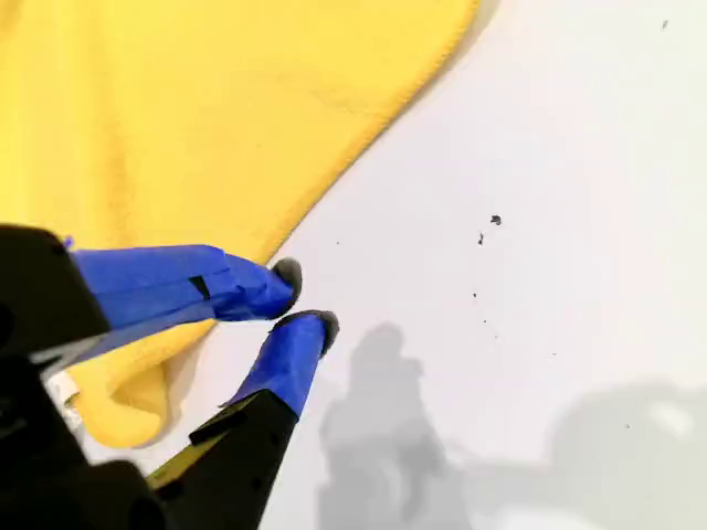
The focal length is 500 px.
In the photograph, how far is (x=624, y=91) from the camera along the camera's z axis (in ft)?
0.51

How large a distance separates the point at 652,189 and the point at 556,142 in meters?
0.03

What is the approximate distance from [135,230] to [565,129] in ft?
0.62

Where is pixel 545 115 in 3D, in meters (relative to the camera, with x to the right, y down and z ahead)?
(0.062, -0.050, 0.167)

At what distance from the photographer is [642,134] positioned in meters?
0.15

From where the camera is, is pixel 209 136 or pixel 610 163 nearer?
pixel 610 163

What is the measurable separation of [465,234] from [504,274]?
0.75 inches

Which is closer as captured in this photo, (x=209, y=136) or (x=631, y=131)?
(x=631, y=131)

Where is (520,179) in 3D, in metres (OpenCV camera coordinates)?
(0.055, -0.029, 0.169)

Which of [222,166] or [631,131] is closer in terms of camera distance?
[631,131]

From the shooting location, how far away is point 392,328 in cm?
18.5

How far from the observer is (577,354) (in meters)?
0.16

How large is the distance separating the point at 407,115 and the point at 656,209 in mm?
88

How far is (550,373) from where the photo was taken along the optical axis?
16.5 centimetres

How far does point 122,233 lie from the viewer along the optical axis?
0.24m

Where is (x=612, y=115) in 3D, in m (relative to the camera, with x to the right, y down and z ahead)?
(0.081, -0.047, 0.159)

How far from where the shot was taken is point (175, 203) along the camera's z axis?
229mm

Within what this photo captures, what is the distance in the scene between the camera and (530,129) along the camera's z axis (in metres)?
0.17

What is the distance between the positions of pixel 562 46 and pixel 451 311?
0.10 metres

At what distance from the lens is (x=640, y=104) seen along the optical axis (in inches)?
6.11

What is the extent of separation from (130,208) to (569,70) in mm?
196
